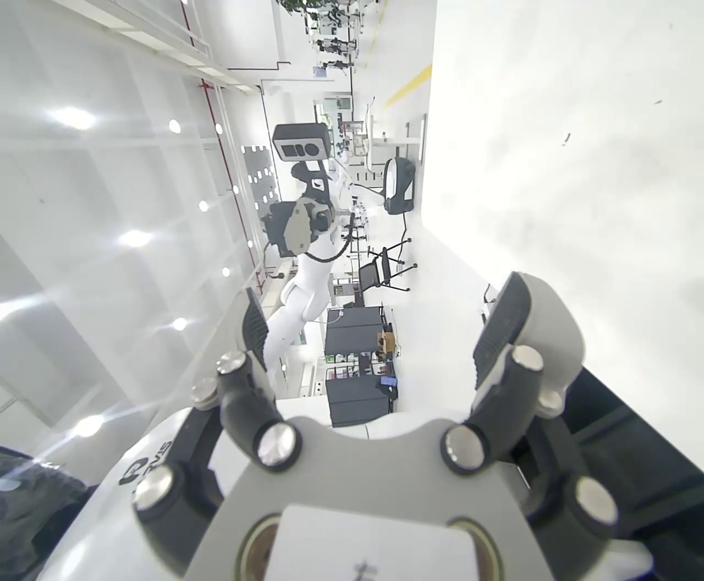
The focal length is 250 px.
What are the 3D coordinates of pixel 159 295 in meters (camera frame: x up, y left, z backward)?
(-0.447, 4.074, -4.679)

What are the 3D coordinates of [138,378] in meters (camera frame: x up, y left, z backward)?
(-1.840, 4.040, -4.223)

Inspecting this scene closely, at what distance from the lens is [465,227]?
511mm

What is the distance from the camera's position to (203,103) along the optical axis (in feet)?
20.55

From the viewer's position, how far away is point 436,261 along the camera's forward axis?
2592mm

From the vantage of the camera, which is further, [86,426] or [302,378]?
[302,378]

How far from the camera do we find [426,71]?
234.9 centimetres

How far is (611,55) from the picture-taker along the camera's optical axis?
8.57 inches

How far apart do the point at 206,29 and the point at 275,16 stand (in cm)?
164.6

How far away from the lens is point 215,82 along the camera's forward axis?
20.809 ft

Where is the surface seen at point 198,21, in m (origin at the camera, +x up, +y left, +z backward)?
(5.691, 3.971, -5.571)

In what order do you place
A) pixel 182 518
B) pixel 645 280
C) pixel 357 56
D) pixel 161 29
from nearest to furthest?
pixel 182 518
pixel 645 280
pixel 161 29
pixel 357 56

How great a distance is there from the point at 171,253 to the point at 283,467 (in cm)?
637.0

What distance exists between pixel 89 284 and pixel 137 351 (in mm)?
1387

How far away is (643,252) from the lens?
8.25 inches

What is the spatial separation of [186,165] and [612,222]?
23.861 feet

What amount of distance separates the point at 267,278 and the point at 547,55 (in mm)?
8420

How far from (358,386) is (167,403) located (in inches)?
145.54

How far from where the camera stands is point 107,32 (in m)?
3.92

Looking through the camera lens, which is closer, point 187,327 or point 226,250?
point 187,327

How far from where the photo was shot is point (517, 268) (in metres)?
0.36

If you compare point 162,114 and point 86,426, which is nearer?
point 86,426

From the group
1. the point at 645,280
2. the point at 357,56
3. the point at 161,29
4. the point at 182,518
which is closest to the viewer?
the point at 182,518
